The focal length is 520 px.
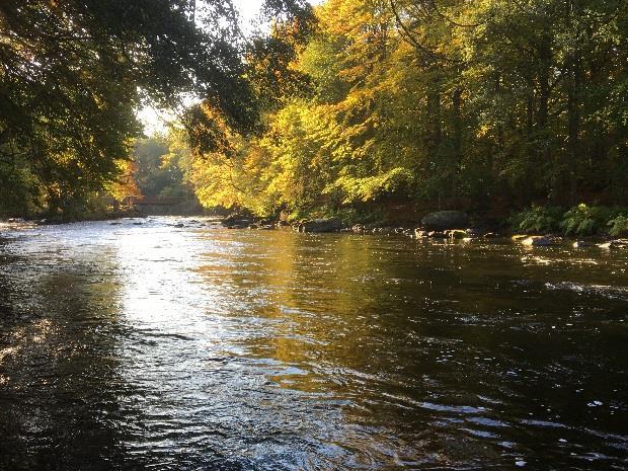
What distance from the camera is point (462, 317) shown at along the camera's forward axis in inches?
302

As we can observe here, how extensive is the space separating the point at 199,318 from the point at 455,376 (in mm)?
4067

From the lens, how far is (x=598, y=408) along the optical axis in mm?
4290

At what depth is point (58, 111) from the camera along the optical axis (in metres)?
10.9

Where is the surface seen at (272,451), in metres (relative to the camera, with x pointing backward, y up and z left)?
(-3.62, -1.48, 0.28)

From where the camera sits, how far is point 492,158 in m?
28.1

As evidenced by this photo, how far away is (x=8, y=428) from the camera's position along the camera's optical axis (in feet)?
12.8

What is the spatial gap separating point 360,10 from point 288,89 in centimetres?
1631

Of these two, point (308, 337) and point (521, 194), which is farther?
point (521, 194)

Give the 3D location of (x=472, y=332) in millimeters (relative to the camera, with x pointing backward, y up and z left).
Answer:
(-6795, -1254, -2046)

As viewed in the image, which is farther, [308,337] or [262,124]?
[262,124]

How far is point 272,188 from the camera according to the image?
120ft

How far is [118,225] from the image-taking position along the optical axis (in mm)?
36636

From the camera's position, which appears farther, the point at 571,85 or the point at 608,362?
the point at 571,85

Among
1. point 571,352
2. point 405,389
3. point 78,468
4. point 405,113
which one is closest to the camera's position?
point 78,468

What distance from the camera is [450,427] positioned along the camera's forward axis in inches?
155

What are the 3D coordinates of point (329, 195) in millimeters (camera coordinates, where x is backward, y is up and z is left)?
(-34956, 2637, -1047)

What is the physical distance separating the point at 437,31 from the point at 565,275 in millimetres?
12863

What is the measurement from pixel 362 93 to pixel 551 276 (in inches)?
742

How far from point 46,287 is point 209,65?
5417mm

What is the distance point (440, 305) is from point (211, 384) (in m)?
4.72

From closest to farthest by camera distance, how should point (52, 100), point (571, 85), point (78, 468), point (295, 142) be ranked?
1. point (78, 468)
2. point (52, 100)
3. point (571, 85)
4. point (295, 142)

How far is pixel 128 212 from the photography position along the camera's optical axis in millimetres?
58457
